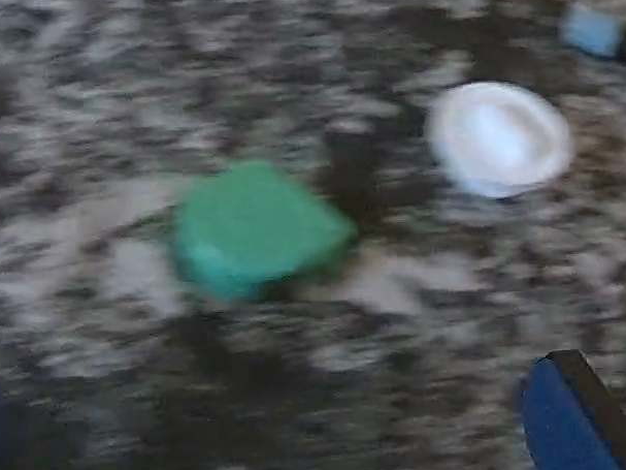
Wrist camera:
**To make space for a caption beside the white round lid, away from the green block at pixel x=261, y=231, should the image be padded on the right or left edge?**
right

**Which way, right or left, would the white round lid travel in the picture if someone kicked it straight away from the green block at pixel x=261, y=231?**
right

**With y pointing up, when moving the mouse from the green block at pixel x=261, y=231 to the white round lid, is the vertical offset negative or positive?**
positive

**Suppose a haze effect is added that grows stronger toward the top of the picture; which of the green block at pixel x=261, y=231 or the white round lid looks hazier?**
the white round lid

